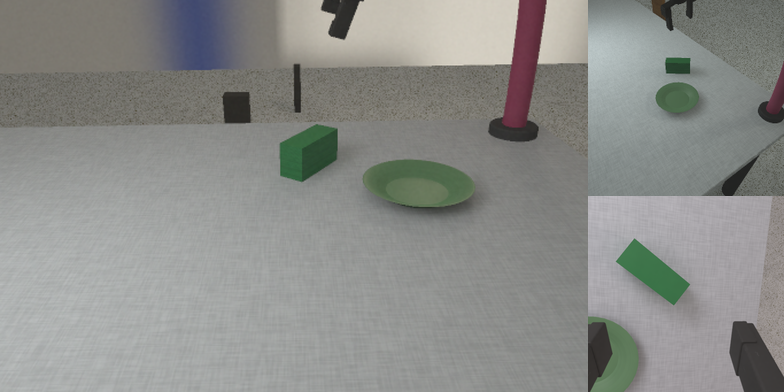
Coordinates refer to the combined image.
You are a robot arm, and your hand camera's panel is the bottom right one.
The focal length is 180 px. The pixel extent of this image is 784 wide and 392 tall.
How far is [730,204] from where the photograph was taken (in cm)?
36.2

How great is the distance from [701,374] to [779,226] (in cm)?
137.0

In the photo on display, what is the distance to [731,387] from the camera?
0.425 meters

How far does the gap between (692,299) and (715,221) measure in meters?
0.157

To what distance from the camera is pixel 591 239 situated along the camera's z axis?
0.308 metres

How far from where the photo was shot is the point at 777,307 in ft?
4.885

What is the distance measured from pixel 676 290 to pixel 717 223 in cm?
16.6

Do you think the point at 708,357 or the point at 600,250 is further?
the point at 708,357

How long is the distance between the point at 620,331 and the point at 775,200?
1.485 meters

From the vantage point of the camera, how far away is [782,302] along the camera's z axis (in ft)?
4.908

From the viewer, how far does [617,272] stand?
326mm

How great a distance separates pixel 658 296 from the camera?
1.151 feet

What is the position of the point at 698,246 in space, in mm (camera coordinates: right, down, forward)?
(24, -92, 357)

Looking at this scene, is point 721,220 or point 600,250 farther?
point 721,220

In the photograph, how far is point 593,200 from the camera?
30.1 centimetres

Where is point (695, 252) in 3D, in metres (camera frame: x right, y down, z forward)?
(0.019, -0.081, 0.357)
